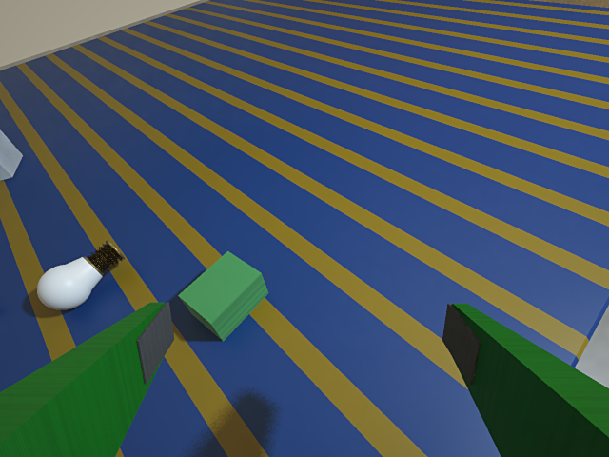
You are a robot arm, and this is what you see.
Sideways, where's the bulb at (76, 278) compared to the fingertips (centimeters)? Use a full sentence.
The horizontal offset in the image from the tool tip to the bulb at (76, 278) is 13.7 cm to the left.
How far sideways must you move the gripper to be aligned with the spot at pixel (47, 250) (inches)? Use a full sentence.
Taken left-right from the claw, the spot at pixel (47, 250) is located 7.6 in to the left.
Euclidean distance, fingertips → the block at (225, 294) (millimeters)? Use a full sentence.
The gap from the gripper tips to the block at (225, 294) is around 87 mm.
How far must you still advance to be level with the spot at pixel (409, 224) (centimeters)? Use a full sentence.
The fingertips would draw level with the spot at pixel (409, 224) after a forward move of 12.6 cm.
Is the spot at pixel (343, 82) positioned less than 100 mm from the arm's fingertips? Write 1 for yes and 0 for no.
0
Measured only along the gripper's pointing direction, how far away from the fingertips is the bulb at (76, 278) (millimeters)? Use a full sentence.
Along where the gripper points, the separation between its tips and the bulb at (76, 278) is 89 mm.
